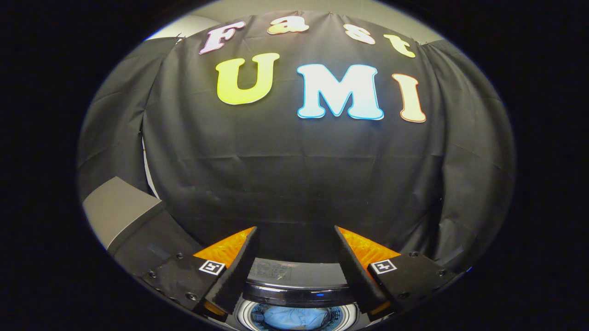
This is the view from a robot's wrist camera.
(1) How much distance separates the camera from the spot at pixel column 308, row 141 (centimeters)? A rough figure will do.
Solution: Approximately 62cm.
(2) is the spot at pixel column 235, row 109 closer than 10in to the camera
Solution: no
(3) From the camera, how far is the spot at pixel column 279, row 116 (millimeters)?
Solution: Roughly 593mm.
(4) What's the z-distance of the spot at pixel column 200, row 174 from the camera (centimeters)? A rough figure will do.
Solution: It's 66cm away.
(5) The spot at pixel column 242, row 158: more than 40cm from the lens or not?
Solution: yes
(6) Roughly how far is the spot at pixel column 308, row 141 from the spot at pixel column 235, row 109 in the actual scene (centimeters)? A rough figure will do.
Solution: 38cm
